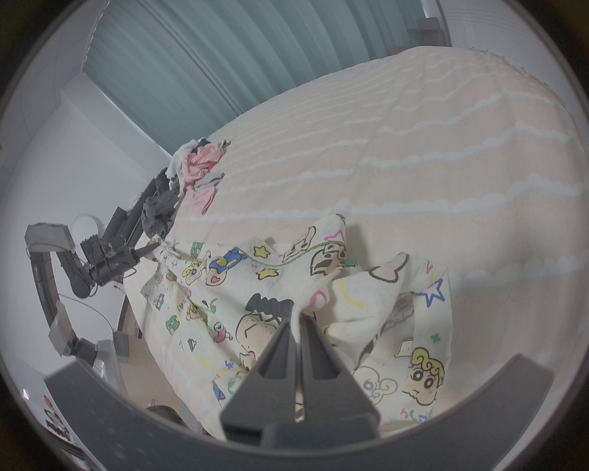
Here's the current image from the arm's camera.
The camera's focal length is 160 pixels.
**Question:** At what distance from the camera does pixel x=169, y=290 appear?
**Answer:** That's 25.0 cm.

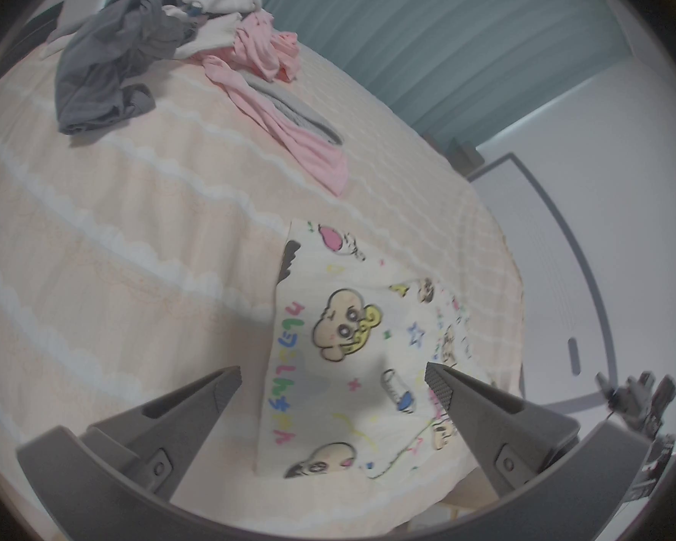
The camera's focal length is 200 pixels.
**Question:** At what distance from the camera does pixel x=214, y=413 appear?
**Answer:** That's 6.3 cm.

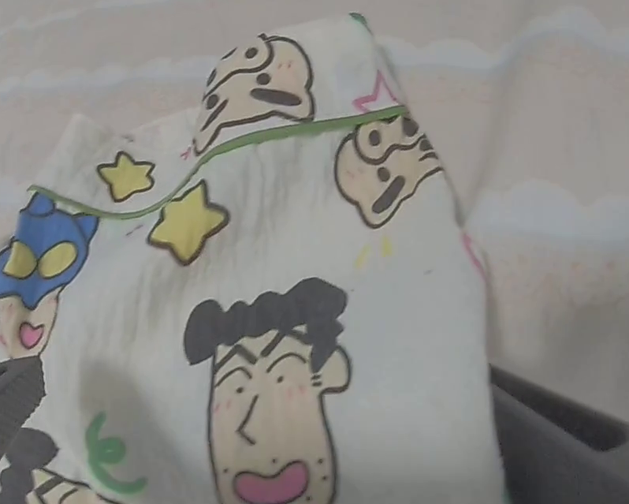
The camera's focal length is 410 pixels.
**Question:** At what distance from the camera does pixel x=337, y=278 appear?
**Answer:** That's 11.9 cm.

